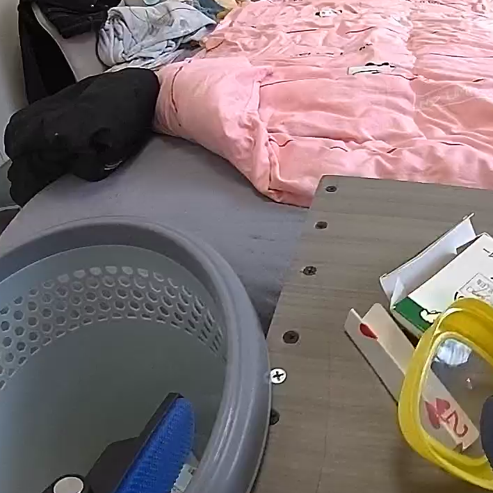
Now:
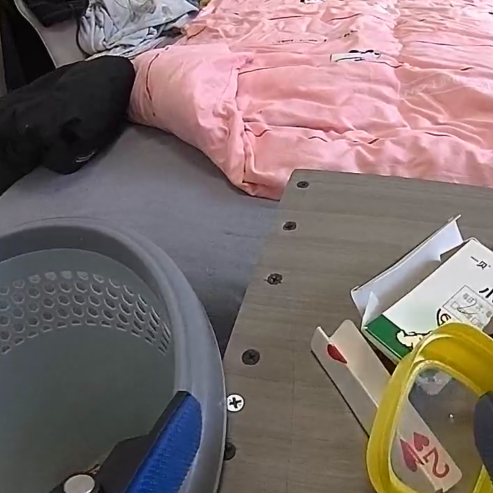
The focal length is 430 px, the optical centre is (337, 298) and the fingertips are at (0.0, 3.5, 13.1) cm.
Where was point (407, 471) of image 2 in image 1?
[432, 429]
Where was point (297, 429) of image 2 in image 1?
[334, 397]
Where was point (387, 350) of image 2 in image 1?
[412, 327]
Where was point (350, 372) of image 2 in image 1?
[380, 346]
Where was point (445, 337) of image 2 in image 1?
[461, 311]
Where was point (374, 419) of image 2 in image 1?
[402, 386]
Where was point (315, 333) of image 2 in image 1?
[348, 315]
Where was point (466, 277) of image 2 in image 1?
[479, 265]
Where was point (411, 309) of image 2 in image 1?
[433, 293]
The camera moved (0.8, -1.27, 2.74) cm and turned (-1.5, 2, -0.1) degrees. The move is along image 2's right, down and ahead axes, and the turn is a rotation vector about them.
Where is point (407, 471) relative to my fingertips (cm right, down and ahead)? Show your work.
Match in image 1: (432, 429)
Lens distortion: too large to triangulate
Depth by eye: about 14.6 cm
Right of the camera: about 2.6 cm
Down from the camera: about 6.3 cm
From the fingertips = (right, down, depth) - fingertips = (2.6, 6.3, 14.6) - (0.0, 3.5, 13.1) = (2.6, 2.8, 1.5) cm
Between the fingers? no
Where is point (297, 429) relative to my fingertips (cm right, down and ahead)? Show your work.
Match in image 1: (334, 397)
Lens distortion: small
With the camera's turn undone = (334, 397) rotated by (1.5, -2, 0.1) degrees = (319, 385)
Shift in y = 385 - 429 = -44 px
Pixels from centre = 385 - 298 = 87 px
Depth = (focal length * move down - pixels from centre * move ahead) / shift = (430 * (-1.27) - 87 * 2.74) / (-44) = (-546.1 - 238.38) / (-44) = -784.48 / (-44) = 17.8 cm
Right of the camera: about -1.7 cm
Down from the camera: about 5.6 cm
From the fingertips = (right, down, depth) - fingertips = (-1.7, 5.6, 17.8) - (0.0, 3.5, 13.1) = (-1.7, 2.1, 4.7) cm
Between the fingers? no
